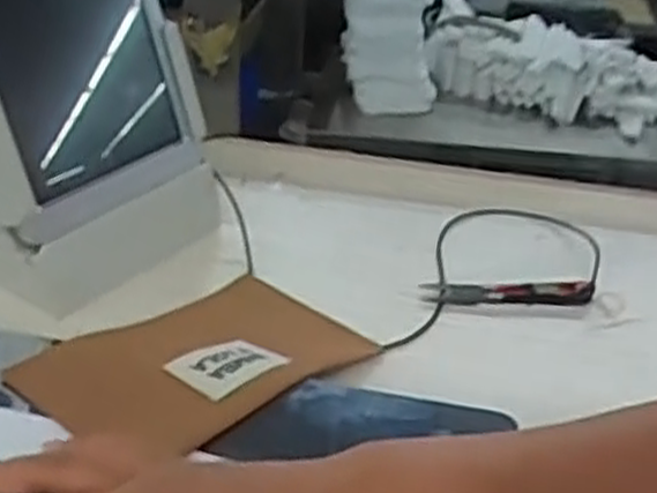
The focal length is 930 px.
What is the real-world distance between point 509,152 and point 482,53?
24.4cm

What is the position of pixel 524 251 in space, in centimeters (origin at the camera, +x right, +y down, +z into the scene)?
(13.6, 0.3, 64.9)

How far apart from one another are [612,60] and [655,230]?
1154 mm

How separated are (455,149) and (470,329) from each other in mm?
1183

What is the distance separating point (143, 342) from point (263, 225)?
0.167 m

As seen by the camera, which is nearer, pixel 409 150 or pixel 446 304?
pixel 446 304

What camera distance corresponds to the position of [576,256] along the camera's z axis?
0.638 m

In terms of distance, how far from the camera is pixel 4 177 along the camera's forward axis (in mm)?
525

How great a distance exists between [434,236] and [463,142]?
105.7 centimetres

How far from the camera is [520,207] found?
67.8cm

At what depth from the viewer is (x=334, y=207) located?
0.675 meters

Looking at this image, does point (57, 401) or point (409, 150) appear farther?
point (409, 150)

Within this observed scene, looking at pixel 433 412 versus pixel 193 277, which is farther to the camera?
pixel 193 277

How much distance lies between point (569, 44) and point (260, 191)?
3.999ft

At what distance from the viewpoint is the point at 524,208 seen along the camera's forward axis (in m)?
0.678

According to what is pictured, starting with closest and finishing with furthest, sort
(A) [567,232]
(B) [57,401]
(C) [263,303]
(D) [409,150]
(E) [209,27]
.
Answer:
(B) [57,401]
(C) [263,303]
(A) [567,232]
(D) [409,150]
(E) [209,27]

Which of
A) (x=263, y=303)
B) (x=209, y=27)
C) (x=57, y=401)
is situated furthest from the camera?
(x=209, y=27)

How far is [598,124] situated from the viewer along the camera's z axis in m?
1.692

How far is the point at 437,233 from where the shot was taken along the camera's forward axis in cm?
65.5

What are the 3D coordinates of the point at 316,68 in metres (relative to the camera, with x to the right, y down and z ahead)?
(-0.037, -0.557, 2.914)

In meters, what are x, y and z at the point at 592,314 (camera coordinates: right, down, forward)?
(0.161, 0.042, 0.572)

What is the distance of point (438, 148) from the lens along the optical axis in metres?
1.727

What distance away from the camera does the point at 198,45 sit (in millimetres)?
2009
